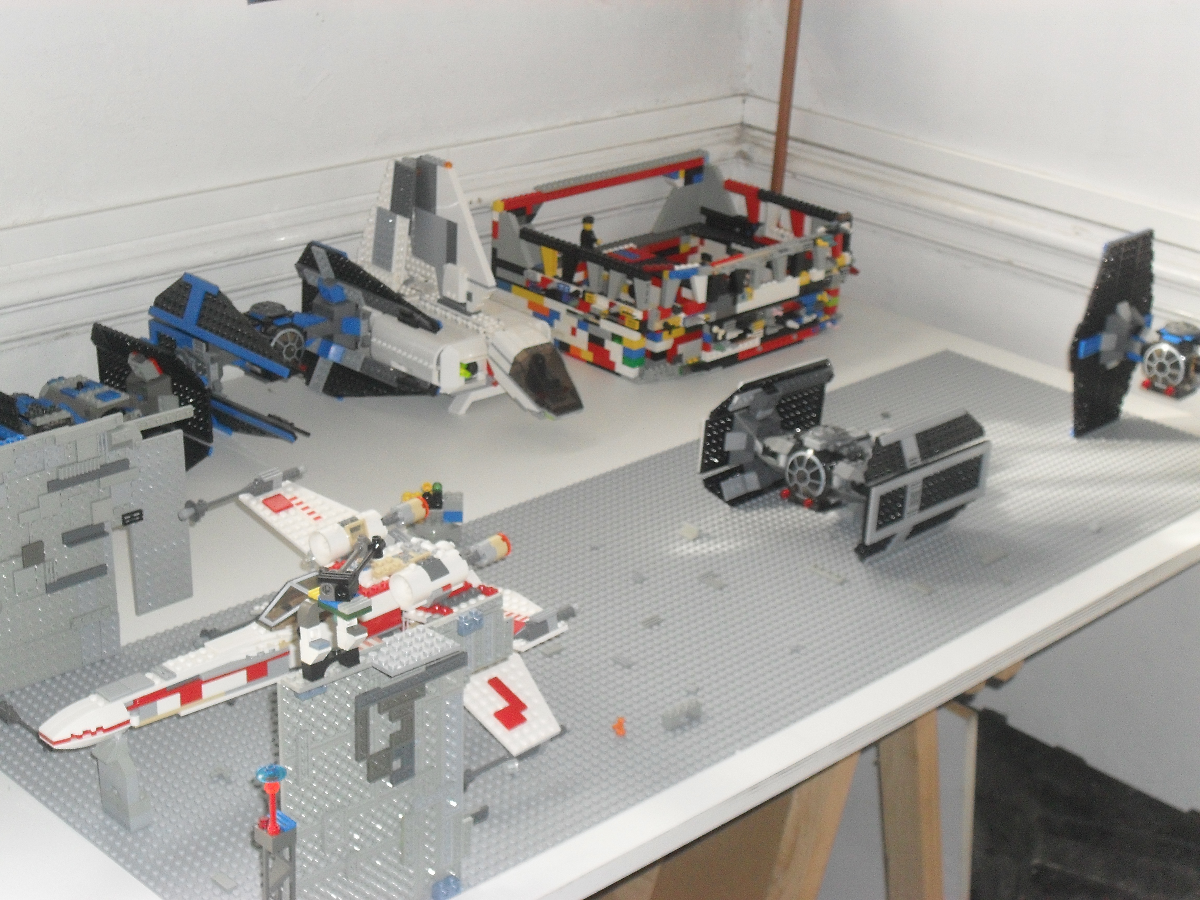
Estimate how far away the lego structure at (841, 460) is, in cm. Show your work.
Endpoints: (713, 409), (971, 502)
Actual size ≈ 23.2 cm
Apparent size = √((971 − 713)² + (502 − 409)²) = 274 px
Focal length ≈ 1970 px
Depth = focal length × actual size ÷ apparent size = 1970 × 23.2 ÷ 274 = 166.8 cm
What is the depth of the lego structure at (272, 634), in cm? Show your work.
Endpoints: (44, 722), (561, 729)
Actual size ≈ 33.8 cm
Apparent size = √((561 − 44)² + (729 − 722)²) = 517 px
Depth = focal length × actual size ÷ apparent size = 1970 × 33.8 ÷ 517 = 128.8 cm
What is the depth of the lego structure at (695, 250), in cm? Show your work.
Endpoints: (498, 287), (847, 213)
Actual size ≈ 38.3 cm
Apparent size = √((847 − 498)² + (287 − 213)²) = 357 px
Depth = focal length × actual size ÷ apparent size = 1970 × 38.3 ÷ 357 = 211.3 cm
